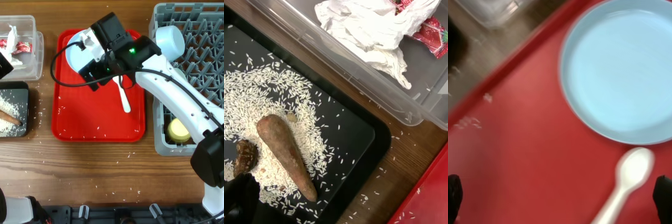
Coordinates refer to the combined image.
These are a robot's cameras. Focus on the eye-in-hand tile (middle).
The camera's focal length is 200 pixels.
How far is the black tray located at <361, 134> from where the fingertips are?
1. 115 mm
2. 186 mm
2.

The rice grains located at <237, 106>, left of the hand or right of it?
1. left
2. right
1.

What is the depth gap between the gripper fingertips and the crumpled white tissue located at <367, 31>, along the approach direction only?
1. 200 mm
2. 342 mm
1.

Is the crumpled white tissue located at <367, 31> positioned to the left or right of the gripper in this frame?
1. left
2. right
2.

